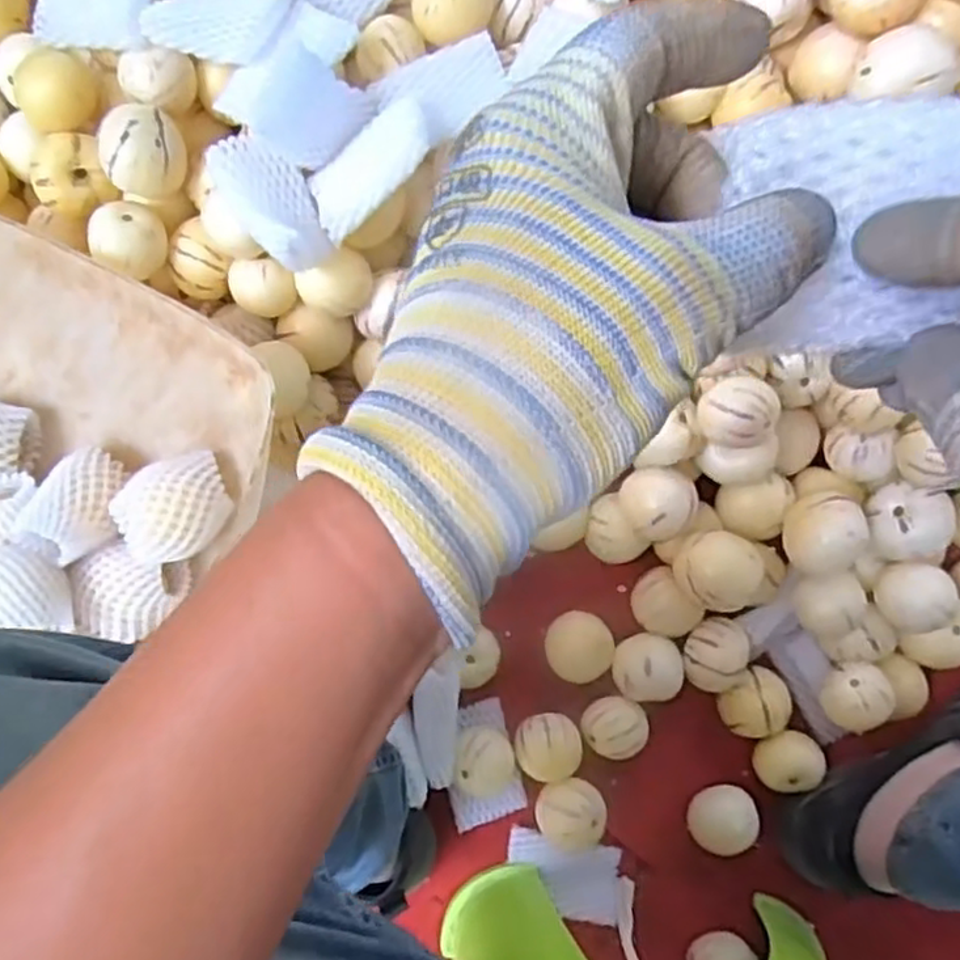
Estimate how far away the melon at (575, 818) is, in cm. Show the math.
Endpoints: (534, 814), (608, 814)
True size ≈ 5.4 cm
Apparent size = 608 - 534 = 74 px
Focal length ≈ 850 px
Depth = focal length * true size / apparent size = 850 * 5.4 / 74 = 62.0 cm
